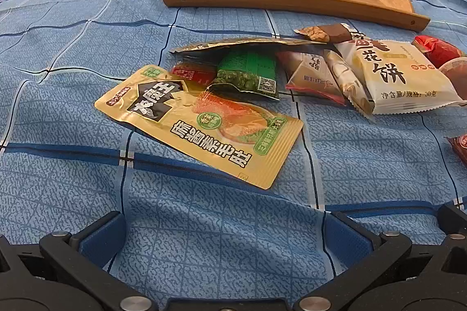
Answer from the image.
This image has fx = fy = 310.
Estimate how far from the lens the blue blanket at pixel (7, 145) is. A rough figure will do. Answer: 17cm.
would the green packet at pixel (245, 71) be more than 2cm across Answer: Yes.
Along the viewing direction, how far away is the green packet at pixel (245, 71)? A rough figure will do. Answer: 22cm.
